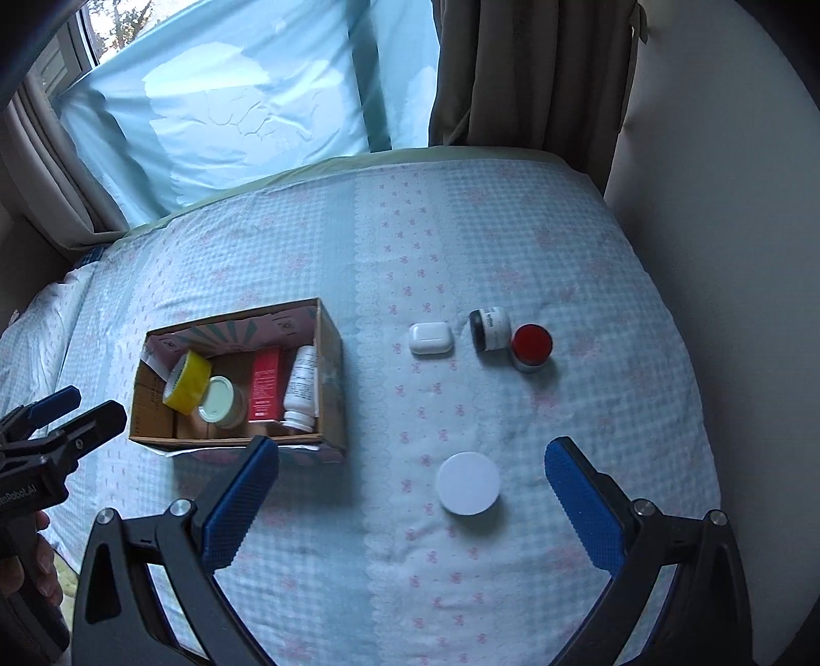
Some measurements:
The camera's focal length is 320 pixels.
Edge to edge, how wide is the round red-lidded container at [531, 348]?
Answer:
around 2.0 in
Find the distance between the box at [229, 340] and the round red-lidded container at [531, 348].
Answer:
around 16.4 in
